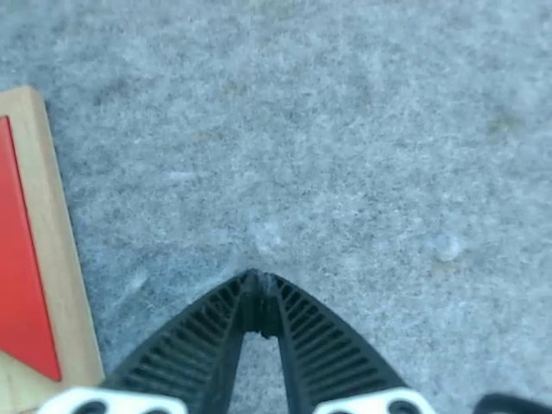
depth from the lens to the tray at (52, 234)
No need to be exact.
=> 14 cm
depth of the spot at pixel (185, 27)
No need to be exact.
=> 16 cm
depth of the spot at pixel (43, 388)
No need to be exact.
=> 13 cm
